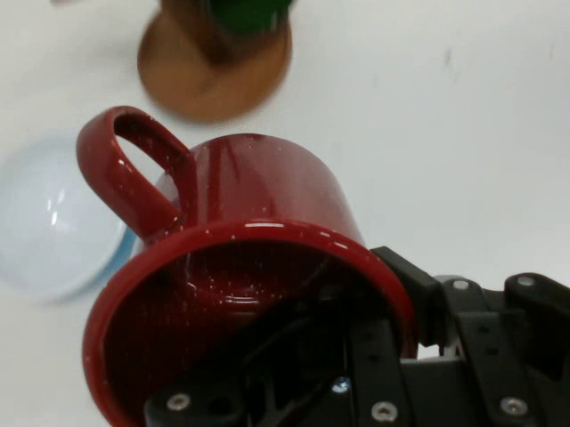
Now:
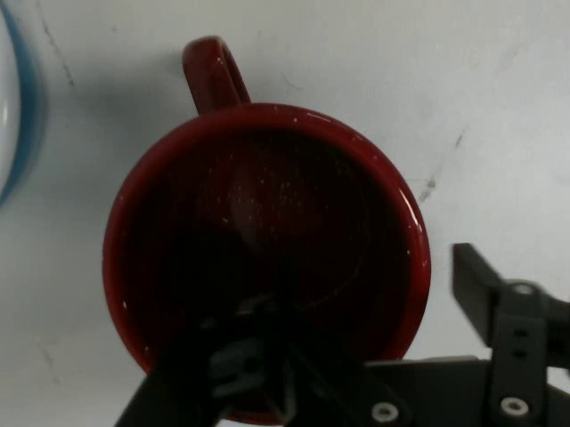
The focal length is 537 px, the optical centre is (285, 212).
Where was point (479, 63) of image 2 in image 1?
[353, 186]
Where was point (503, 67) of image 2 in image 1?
[366, 187]
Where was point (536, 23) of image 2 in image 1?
[380, 165]
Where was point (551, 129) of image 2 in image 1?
[395, 216]
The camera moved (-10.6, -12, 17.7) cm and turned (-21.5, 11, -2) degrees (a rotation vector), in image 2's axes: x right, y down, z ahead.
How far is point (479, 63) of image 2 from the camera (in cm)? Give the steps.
Same point in image 1: (353, 186)
Lens distortion: small
Without the rotation = (353, 186) rotated by (21.5, -11, 2) degrees = (254, -29)
Shift in x = 254 − 479 = -225 px
Pixels from centre = 254 − 285 = -31 px
Depth = (focal length × move right − pixels from centre × move ahead) ÷ shift = (537 × (-10.6) − (-31) × 17.7) ÷ (-225) = (-5692.2 − (-548.7)) ÷ (-225) = -5143.5 ÷ (-225) = 22.9 cm
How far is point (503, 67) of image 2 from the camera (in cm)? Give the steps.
Same point in image 1: (366, 187)
Lens distortion: small
Without the rotation = (366, 187) rotated by (21.5, -11, 2) degrees = (268, -27)
Shift in x = 268 − 503 = -235 px
Pixels from centre = 268 − 285 = -17 px
Depth = (focal length × move right − pixels from centre × move ahead) ÷ shift = (537 × (-10.6) − (-17) × 17.7) ÷ (-235) = (-5692.2 − (-300.9)) ÷ (-235) = -5391.3 ÷ (-235) = 22.9 cm
